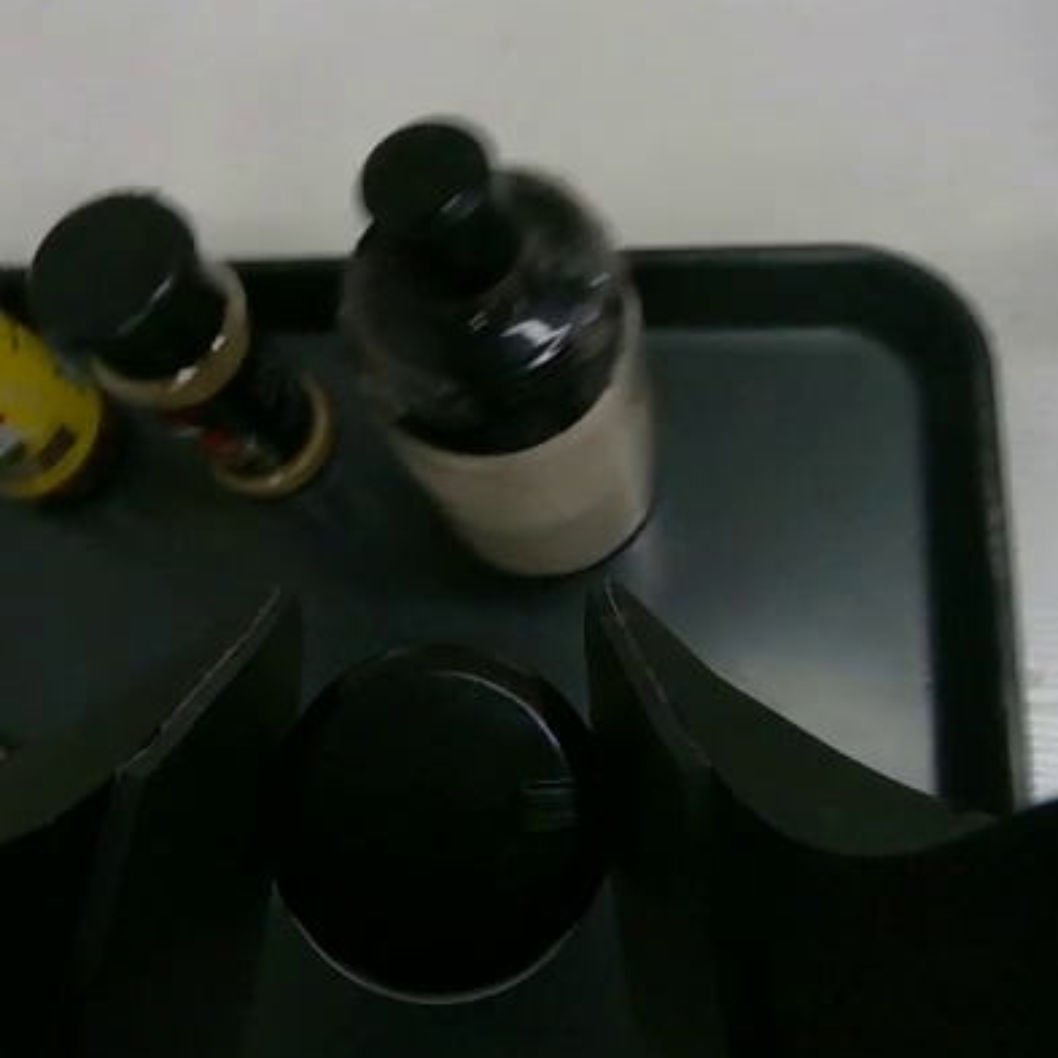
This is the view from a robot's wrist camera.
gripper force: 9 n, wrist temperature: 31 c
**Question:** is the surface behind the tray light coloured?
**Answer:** yes, it is

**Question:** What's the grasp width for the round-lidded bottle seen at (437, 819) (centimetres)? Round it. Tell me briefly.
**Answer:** Close to 3 cm.

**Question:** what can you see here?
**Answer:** a dark tray with a pale-labelled bottle, a small black-lidded jar, part of a yellow container and a round black object between the gripper's fingers.

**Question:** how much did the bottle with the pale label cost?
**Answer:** can't tell from the photo

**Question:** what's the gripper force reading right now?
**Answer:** 9 n

